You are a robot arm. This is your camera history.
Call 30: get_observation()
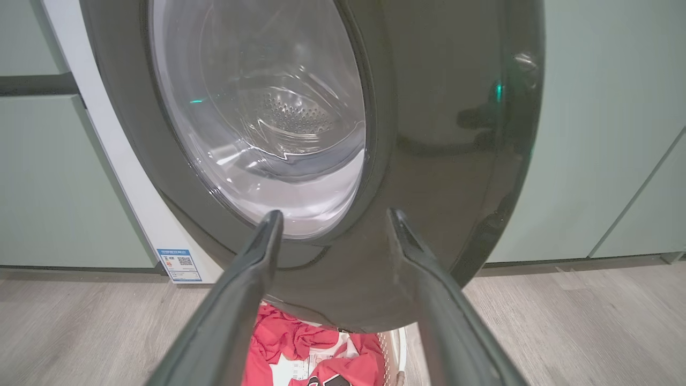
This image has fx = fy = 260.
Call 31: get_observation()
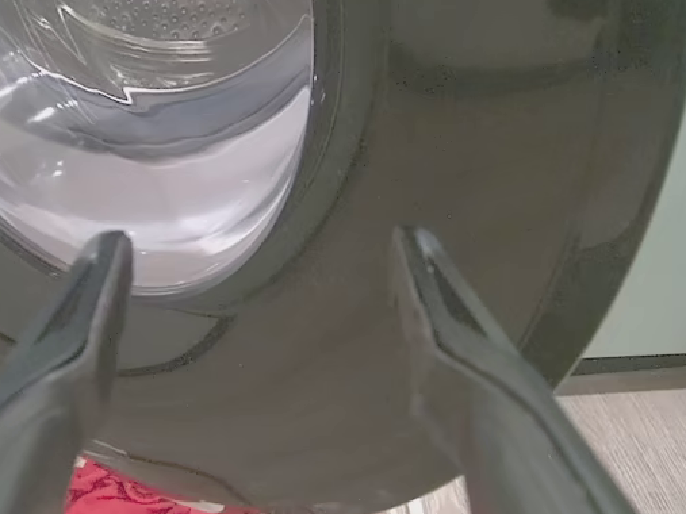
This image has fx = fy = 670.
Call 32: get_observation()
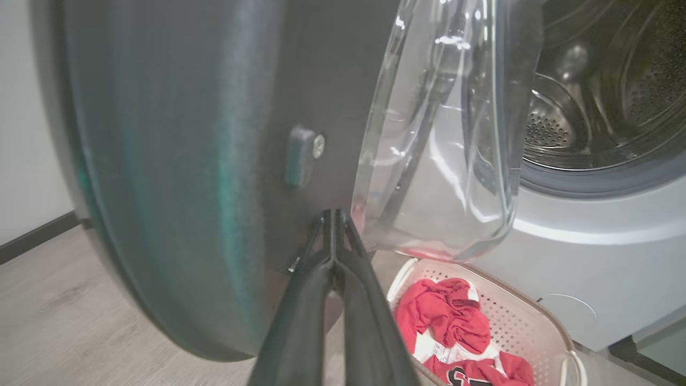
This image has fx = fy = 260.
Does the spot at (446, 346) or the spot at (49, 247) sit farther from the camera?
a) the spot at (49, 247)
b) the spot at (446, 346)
a) the spot at (49, 247)
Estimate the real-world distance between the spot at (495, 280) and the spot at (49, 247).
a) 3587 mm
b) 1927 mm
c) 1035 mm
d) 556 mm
c) 1035 mm
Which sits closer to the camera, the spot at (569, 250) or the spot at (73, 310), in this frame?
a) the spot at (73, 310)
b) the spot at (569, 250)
b) the spot at (569, 250)
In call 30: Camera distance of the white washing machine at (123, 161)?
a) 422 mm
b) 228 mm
a) 422 mm
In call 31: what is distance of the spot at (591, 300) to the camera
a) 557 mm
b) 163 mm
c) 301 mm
b) 163 mm
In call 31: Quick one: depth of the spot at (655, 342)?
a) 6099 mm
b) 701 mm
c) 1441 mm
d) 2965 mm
b) 701 mm
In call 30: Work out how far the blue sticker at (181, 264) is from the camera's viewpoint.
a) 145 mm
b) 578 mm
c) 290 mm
b) 578 mm
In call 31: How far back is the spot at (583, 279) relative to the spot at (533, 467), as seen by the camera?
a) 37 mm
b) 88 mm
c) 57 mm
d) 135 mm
b) 88 mm
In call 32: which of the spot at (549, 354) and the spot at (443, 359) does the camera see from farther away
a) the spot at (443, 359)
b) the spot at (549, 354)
a) the spot at (443, 359)
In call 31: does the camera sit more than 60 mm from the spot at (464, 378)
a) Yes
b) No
a) Yes
